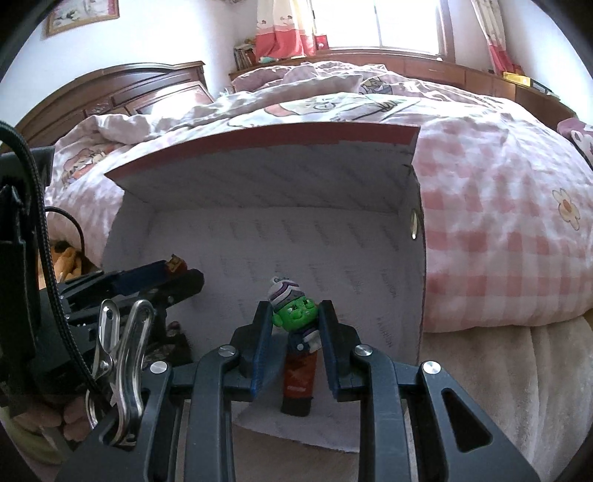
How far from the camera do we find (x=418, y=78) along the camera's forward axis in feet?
4.500

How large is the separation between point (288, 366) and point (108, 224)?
31.5cm

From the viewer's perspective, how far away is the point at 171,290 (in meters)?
0.133

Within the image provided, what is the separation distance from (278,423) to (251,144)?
0.563 ft

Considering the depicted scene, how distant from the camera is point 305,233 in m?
0.182

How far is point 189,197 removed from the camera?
0.204 meters

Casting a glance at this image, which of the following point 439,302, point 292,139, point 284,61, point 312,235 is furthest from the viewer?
point 284,61

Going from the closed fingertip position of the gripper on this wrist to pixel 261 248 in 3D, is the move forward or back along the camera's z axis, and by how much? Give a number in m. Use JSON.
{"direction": "forward", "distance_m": 0.058}

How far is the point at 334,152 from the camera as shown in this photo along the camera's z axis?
11.9cm

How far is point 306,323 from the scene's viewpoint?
11.5cm

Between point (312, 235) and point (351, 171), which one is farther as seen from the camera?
point (312, 235)

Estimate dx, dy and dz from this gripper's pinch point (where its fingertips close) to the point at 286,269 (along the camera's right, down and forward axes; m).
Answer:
(-0.009, -0.021, 0.046)

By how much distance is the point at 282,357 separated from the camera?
137 millimetres

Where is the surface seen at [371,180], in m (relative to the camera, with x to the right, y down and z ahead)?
(0.048, -0.044, 0.137)

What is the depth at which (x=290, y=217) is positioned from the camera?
7.49 inches

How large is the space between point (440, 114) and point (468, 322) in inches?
9.31

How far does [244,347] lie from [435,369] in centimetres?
7.2

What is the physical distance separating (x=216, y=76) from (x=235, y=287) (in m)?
2.231

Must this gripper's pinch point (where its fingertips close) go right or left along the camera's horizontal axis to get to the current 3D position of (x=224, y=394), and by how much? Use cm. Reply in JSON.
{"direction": "left", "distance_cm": 2.4}

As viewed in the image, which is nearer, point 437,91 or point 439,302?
point 439,302

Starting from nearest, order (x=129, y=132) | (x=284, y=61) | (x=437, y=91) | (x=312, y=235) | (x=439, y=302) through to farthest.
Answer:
(x=439, y=302) → (x=312, y=235) → (x=129, y=132) → (x=437, y=91) → (x=284, y=61)

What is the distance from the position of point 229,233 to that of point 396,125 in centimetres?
16.2

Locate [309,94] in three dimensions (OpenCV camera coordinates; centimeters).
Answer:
(2.4, -29.1, 35.7)

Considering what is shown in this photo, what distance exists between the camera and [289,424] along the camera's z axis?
0.368 feet

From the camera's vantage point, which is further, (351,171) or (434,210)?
(434,210)

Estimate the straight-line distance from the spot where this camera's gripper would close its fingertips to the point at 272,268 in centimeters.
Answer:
5.7

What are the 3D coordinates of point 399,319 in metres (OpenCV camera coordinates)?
(0.069, 0.047, 0.136)
